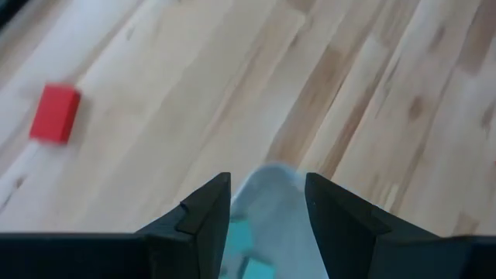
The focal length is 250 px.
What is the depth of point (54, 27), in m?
0.283
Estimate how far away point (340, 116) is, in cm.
32.9
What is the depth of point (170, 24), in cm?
30.7
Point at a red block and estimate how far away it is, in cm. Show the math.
Pixel: (60, 97)
Opposite edges: (47, 141), (64, 84)
Apparent size = sqrt((64 - 47)^2 + (141 - 84)^2) = 59 px
Physical size ≈ 6.1 cm
Distance from the camera = focal length * physical size / apparent size = 250 * 6.1 / 59 = 25.8 cm
